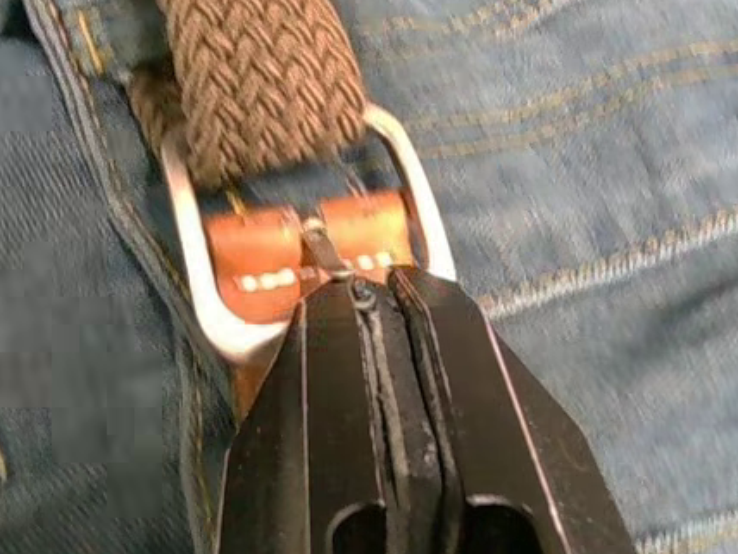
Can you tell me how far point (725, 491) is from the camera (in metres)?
0.11

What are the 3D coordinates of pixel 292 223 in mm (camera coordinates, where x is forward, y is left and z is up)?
(102, 12, 8)

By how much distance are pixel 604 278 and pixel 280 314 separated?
6.1 cm

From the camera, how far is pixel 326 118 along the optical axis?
10.9 cm

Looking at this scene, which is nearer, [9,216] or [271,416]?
[271,416]

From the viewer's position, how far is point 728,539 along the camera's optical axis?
0.11 m

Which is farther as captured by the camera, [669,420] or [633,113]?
[633,113]

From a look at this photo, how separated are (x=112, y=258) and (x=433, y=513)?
7.3cm

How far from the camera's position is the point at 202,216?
0.348 feet

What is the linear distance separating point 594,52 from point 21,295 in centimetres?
12.7

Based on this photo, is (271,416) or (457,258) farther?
(457,258)

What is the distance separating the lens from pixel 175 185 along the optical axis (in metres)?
0.11

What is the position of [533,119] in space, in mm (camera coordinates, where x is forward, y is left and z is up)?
(139, -33, 32)

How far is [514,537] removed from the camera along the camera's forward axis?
0.06 meters

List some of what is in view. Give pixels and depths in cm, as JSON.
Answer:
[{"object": "buckle", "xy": [302, 244], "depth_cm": 10.0}]

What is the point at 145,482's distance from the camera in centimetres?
9.7

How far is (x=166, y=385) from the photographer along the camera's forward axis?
0.340 feet

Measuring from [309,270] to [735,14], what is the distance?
13.4 centimetres
